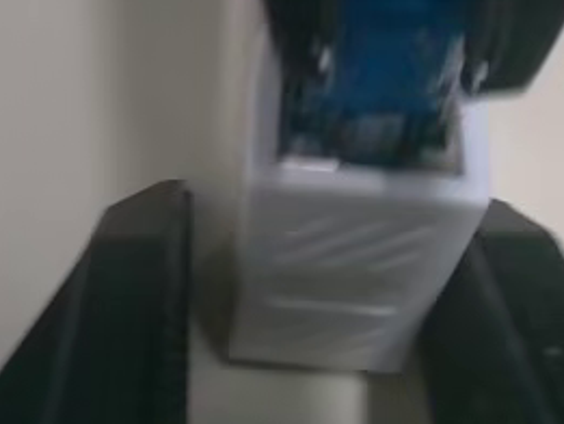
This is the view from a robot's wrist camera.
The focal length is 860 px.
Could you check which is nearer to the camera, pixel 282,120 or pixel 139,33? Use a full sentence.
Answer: Measured from the camera, the closer of pixel 282,120 and pixel 139,33 is pixel 282,120.
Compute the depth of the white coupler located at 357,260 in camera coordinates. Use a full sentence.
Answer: The z-distance from the camera to the white coupler located at 357,260 is 0.079 meters.
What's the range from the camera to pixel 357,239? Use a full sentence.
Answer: The distance between the lens and pixel 357,239 is 0.076 meters.
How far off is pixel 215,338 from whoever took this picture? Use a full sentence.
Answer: In this image, the depth of pixel 215,338 is roughly 0.101 meters.
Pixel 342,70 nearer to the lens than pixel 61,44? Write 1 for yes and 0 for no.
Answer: 1
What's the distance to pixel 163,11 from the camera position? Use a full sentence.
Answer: The depth of pixel 163,11 is 0.113 meters.
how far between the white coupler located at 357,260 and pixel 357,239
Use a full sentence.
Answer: Pixel 357,239 lies at a distance from the white coupler located at 357,260 of about 0.003 meters.
